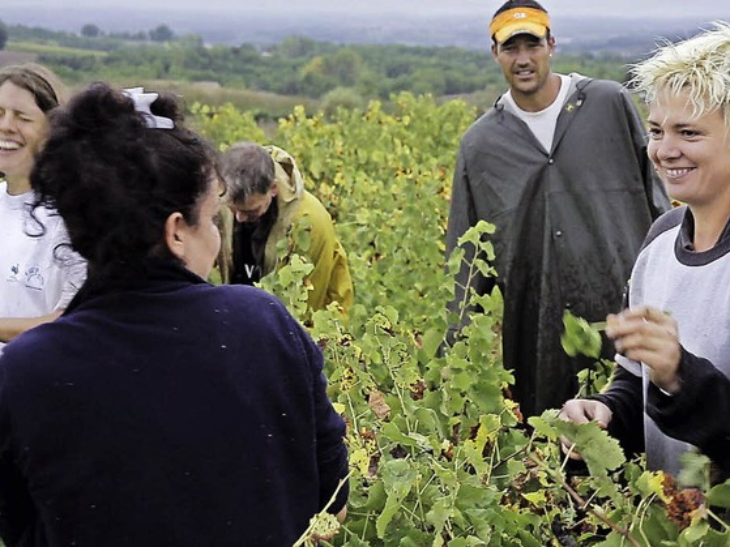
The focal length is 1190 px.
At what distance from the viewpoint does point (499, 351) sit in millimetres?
5462

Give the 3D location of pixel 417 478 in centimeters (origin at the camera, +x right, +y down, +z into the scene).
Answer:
(9, 34, 200)

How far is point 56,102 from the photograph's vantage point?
300 cm

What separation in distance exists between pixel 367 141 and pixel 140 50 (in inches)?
1124

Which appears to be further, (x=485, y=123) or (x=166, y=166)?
(x=485, y=123)

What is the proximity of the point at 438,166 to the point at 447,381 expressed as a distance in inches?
232

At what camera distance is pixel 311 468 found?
5.60 feet

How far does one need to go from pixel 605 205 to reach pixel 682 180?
1623 millimetres

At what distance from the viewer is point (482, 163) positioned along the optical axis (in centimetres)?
383

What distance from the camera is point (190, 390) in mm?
1566

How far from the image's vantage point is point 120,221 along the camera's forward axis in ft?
5.17

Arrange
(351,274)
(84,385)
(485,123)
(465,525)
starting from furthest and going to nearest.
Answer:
1. (351,274)
2. (485,123)
3. (465,525)
4. (84,385)

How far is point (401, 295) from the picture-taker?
4435 mm

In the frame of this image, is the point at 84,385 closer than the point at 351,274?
Yes

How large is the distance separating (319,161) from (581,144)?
4.68 metres

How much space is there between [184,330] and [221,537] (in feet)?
0.94

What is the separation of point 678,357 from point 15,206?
1.73 metres

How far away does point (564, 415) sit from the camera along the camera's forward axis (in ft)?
7.18

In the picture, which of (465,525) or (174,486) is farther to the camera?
(465,525)

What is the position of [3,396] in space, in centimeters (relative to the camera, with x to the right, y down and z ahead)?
(-47, 16, 156)

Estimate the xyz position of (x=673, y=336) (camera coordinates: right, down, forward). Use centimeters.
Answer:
(46, 9, 177)

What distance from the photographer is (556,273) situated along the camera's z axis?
380cm

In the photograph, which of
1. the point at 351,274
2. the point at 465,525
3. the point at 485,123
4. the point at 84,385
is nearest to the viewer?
the point at 84,385
